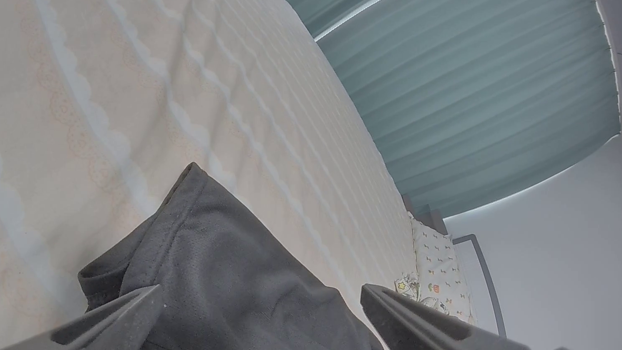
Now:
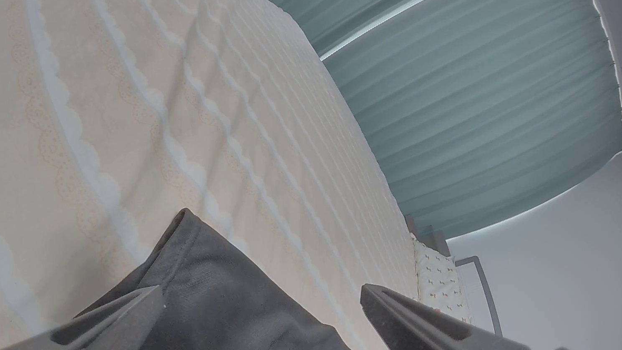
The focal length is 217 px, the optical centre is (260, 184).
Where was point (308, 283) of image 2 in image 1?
[310, 246]
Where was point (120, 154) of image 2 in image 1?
[128, 114]
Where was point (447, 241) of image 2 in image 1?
[444, 220]
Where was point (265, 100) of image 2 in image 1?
[261, 74]
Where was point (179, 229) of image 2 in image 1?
[187, 179]
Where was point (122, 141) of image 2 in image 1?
[130, 102]
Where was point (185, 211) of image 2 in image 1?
[191, 165]
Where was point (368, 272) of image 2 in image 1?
[367, 243]
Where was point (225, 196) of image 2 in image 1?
[227, 158]
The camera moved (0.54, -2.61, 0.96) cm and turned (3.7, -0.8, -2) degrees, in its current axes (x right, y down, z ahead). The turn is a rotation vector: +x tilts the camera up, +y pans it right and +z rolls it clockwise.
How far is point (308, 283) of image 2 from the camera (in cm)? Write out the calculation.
Same point in image 1: (310, 246)
Lens distortion: too large to triangulate
Depth ≈ 26.6 cm
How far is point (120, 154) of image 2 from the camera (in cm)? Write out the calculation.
Same point in image 1: (128, 114)
Lens distortion: too large to triangulate
Depth ≈ 14.2 cm
